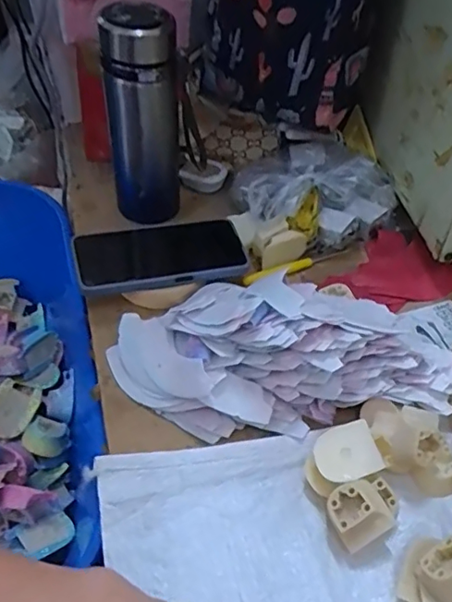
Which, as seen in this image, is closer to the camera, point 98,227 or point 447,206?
point 447,206

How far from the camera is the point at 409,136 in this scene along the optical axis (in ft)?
1.937

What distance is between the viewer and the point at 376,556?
1.325 feet

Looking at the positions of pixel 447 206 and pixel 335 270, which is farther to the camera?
pixel 335 270

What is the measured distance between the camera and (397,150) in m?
0.618

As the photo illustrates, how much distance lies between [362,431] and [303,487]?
68 millimetres

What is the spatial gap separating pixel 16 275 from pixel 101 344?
1.210ft

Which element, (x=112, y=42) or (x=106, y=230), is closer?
(x=112, y=42)

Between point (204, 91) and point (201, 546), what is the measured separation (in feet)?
1.588

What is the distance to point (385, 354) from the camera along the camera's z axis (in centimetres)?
44.5

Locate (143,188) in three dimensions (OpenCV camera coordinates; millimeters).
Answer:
(-88, -120, 641)

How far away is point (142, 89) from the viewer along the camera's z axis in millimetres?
549

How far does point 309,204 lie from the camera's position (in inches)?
23.94

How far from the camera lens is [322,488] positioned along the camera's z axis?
417mm

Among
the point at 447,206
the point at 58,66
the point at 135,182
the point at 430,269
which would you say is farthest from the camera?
the point at 58,66

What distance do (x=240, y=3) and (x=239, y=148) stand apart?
0.555 feet

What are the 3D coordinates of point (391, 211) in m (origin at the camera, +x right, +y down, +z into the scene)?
(0.184, -0.098, 0.622)

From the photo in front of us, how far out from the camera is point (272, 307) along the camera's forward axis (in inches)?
17.78

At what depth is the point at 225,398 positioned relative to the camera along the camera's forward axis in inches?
17.52

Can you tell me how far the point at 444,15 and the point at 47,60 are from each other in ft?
1.553

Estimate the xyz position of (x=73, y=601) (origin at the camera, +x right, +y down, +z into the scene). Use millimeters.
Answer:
(-67, 133, 240)

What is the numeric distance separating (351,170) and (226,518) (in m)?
0.389

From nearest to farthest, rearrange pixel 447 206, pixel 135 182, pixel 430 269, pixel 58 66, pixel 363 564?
pixel 363 564, pixel 447 206, pixel 430 269, pixel 135 182, pixel 58 66
